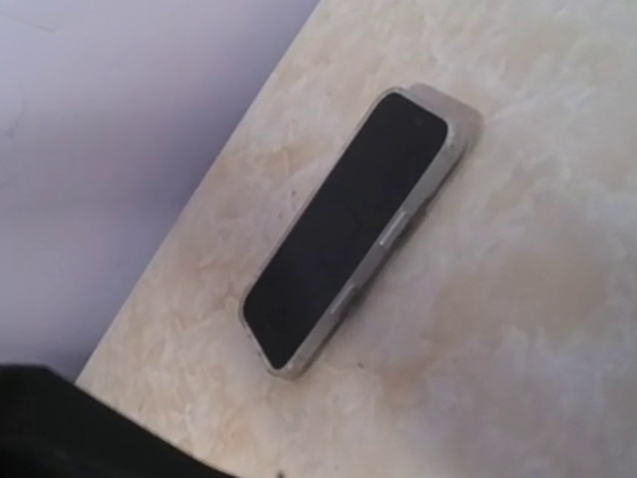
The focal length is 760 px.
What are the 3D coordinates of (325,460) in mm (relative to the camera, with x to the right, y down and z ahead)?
(4, 99, 329)

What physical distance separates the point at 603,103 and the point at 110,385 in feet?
1.26

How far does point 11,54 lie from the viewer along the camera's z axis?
19.81 inches

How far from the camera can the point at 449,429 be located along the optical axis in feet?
0.94

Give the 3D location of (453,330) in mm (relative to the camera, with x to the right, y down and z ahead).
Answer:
(55, 37, 306)

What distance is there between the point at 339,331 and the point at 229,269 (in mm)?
127

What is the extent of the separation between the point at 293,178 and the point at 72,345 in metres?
0.28

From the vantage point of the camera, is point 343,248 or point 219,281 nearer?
point 343,248

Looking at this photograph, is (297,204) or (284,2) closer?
(297,204)

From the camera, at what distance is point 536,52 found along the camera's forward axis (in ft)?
1.11

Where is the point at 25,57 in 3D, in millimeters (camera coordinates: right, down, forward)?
(-206, -131, 508)

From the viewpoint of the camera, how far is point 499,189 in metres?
0.32

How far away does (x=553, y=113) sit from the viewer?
0.32 meters

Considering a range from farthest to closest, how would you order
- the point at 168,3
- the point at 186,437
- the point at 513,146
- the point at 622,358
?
the point at 168,3
the point at 186,437
the point at 513,146
the point at 622,358

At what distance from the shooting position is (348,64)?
0.46 meters

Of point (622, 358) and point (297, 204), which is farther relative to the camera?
point (297, 204)

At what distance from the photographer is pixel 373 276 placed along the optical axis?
359 millimetres

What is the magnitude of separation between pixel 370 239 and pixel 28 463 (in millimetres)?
232

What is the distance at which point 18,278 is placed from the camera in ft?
1.88

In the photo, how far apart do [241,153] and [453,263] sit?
238 mm

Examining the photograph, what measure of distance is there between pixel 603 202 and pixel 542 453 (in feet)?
0.31

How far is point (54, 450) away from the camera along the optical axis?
139 mm

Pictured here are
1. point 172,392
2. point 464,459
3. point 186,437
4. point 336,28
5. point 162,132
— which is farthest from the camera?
point 162,132
